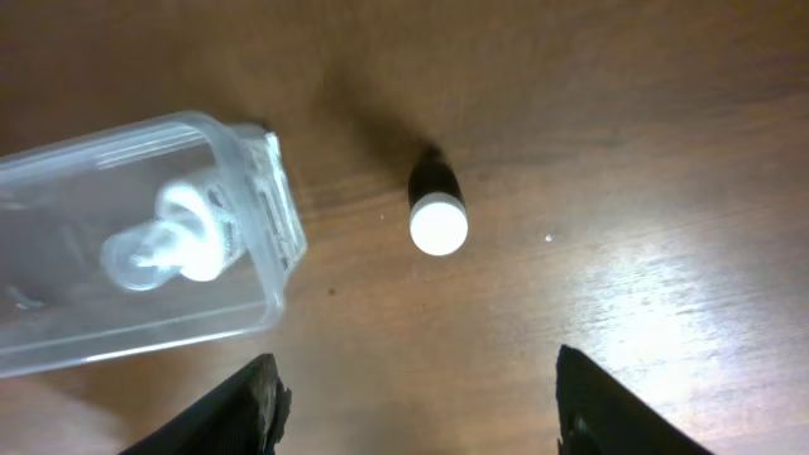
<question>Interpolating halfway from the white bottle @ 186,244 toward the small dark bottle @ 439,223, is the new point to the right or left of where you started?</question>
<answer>Right.</answer>
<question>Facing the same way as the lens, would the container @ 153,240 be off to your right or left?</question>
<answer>Left.</answer>
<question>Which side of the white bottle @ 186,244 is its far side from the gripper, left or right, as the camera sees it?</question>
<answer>Left.</answer>
